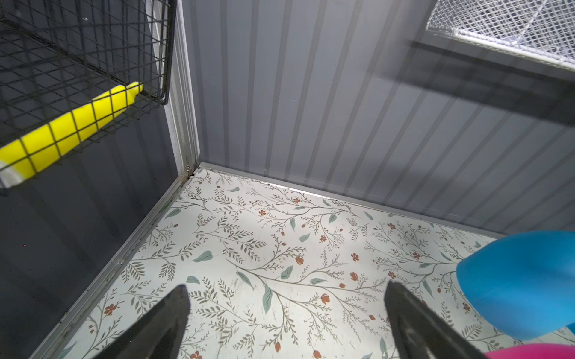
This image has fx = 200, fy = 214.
> checking depth order, the surface at (372, 281) or the surface at (443, 152) nearer the camera? Answer in JSON.
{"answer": "surface at (372, 281)"}
> How far is the surface at (58, 326) from me, looking through this camera? Measure in inches. Answer in JSON.
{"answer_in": 10.4}
> From the camera, how far is the surface at (470, 66)? Measure in inches. Answer in JSON.
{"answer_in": 13.8}
> Please compare the surface at (362, 273) and the surface at (478, 266) and say which is nearer to the camera. Answer in JSON.
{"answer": "surface at (478, 266)"}
> What's the distance from my viewpoint to the surface at (425, 11)? Measure in inches. Answer in JSON.
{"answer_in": 12.5}
